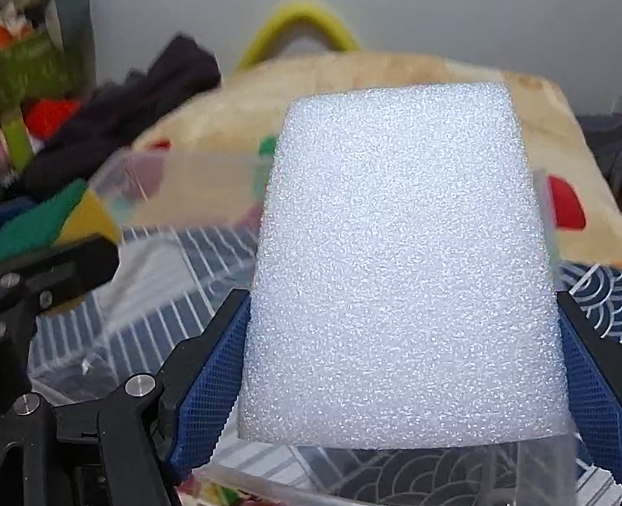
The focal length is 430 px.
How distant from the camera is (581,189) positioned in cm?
48.8

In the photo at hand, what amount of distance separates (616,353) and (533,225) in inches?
1.61

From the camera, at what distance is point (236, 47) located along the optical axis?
4.781ft

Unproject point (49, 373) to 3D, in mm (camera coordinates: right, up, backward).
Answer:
(-167, -80, -230)

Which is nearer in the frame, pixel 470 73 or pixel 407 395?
pixel 407 395

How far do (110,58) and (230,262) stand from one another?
5.553 ft

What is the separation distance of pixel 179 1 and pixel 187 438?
1.656 meters

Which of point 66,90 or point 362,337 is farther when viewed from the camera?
point 66,90

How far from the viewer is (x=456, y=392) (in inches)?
3.50

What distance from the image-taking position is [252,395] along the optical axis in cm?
10.3

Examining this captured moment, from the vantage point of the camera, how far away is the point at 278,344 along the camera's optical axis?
0.346 ft

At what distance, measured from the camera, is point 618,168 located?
47.11 inches

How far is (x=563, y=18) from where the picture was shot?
3.790 ft

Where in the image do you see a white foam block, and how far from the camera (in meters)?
(403, 264), 0.104 meters

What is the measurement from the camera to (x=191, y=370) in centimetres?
8.6

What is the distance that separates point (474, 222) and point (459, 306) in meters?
0.023

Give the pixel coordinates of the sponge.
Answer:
(38, 226)

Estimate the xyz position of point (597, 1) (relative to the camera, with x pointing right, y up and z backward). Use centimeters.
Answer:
(96.9, 86.1, -107.5)

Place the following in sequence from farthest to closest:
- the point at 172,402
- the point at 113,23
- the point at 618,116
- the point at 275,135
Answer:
the point at 113,23 > the point at 618,116 > the point at 275,135 > the point at 172,402
